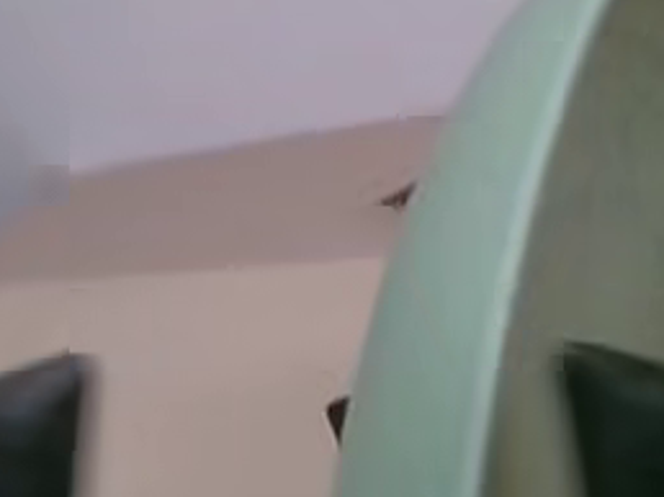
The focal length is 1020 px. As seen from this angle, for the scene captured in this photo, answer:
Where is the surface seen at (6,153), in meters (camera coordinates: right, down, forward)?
(-0.279, -0.082, 0.856)

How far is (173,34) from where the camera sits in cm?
72.6

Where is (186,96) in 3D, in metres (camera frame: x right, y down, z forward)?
(-0.108, -0.111, 0.753)

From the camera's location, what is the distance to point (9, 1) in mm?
776

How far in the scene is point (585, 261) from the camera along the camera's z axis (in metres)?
0.156

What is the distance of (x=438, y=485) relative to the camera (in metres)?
0.078

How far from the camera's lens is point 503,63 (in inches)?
4.11

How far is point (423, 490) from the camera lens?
79 mm

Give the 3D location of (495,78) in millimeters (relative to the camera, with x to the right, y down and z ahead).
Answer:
(16, -16, 102)

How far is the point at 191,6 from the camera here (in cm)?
70.6

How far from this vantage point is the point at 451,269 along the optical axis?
87 millimetres

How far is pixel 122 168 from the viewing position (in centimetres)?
81.7
